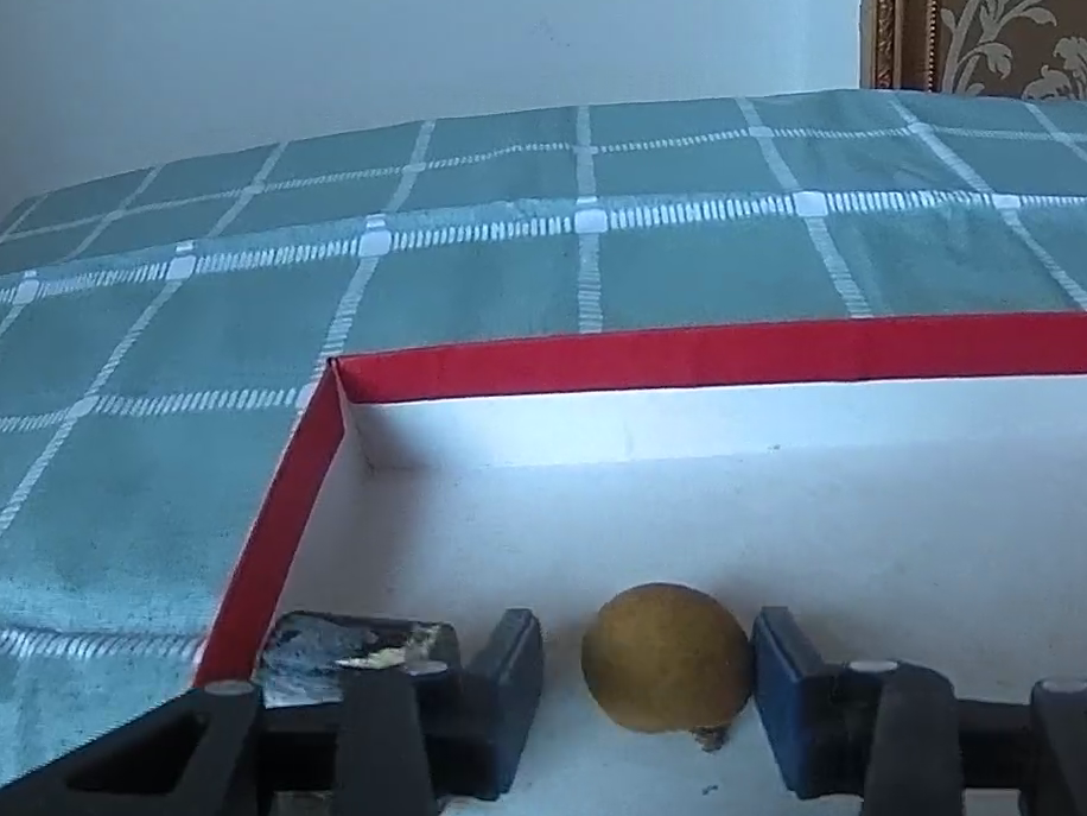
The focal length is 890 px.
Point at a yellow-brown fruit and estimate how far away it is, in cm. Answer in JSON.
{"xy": [665, 657], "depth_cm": 14.6}
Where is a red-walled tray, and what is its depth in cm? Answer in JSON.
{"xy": [863, 349], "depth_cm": 21.7}
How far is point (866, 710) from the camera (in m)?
0.100
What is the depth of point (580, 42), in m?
0.696
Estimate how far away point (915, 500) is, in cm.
20.6
